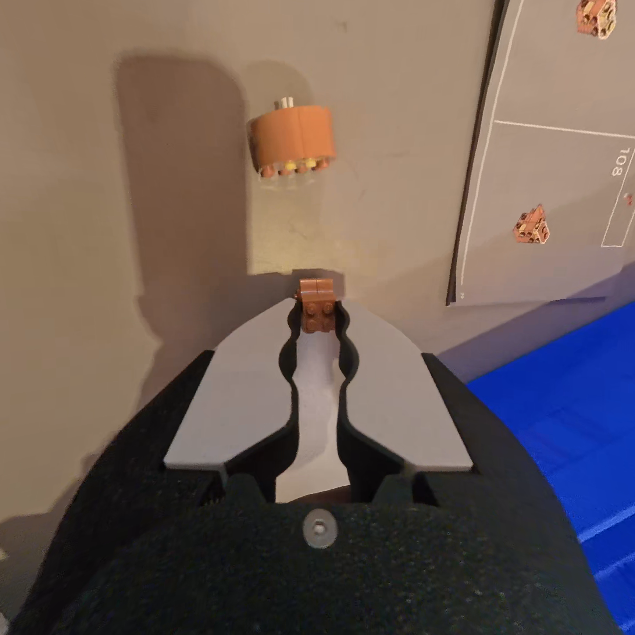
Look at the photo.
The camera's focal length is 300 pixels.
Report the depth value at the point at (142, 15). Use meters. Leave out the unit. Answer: 0.113
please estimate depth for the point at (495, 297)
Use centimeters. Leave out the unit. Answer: 18.3
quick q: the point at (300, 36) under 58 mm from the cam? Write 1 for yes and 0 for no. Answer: 0
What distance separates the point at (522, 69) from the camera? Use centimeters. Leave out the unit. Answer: 14.2
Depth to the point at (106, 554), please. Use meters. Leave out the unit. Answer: 0.048
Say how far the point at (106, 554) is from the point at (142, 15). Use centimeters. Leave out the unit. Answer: 16.6
